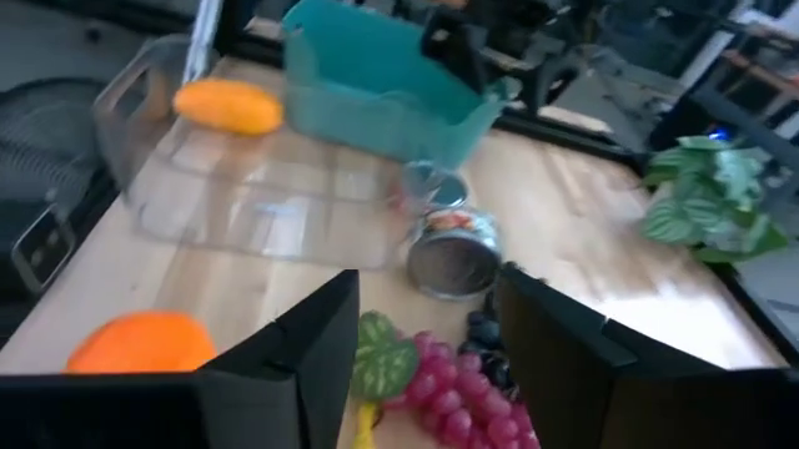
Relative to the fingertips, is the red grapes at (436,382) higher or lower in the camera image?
lower
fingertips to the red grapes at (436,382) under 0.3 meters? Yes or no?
yes
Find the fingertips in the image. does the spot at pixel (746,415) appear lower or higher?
lower
